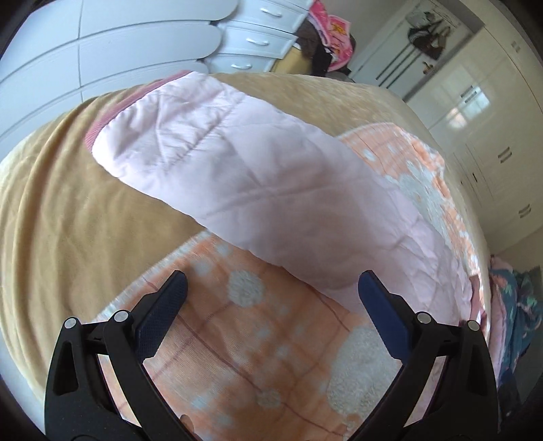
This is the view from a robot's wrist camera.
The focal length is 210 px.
Pixel (262, 218) lies at roughly 136 mm from the camera.
In camera coordinates, pixel (293, 169) has a depth of 167 mm.
The real-world distance between pixel (287, 187) and pixel (433, 130) is approximately 2621 mm.
Looking through the camera, pixel (302, 189) is about 162 mm away.
Pixel (303, 373) sits 127 mm from the camera.
Of pixel (433, 130) and pixel (92, 203), nearest the camera position is pixel (92, 203).
Measured from the camera, pixel (287, 187) is 157 mm away.
